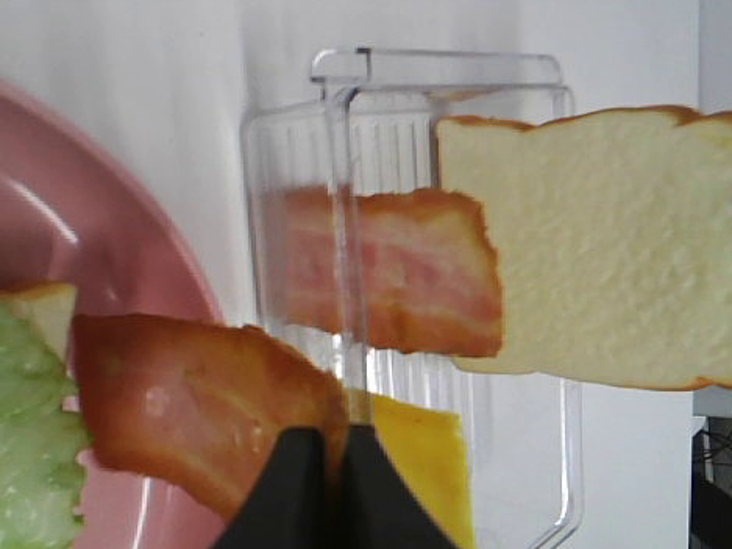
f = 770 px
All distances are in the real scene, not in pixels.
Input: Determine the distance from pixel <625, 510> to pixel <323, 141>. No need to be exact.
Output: About 16 inches.
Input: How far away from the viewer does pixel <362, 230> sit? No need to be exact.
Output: About 9 inches.
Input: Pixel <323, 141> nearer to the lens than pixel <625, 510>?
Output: Yep.
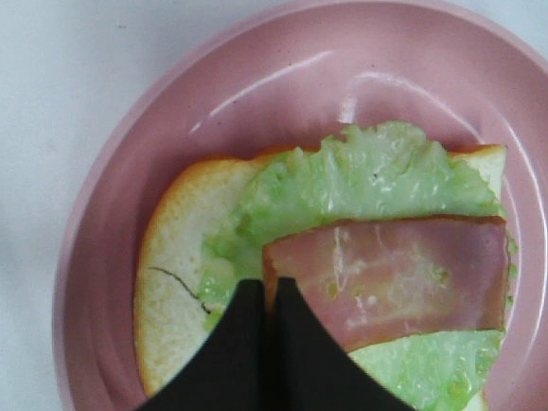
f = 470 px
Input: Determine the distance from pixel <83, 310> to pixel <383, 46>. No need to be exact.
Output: About 5 inches.
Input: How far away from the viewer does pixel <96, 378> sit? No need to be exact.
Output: About 6 inches.
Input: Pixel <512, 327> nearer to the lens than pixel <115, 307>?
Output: Nope.
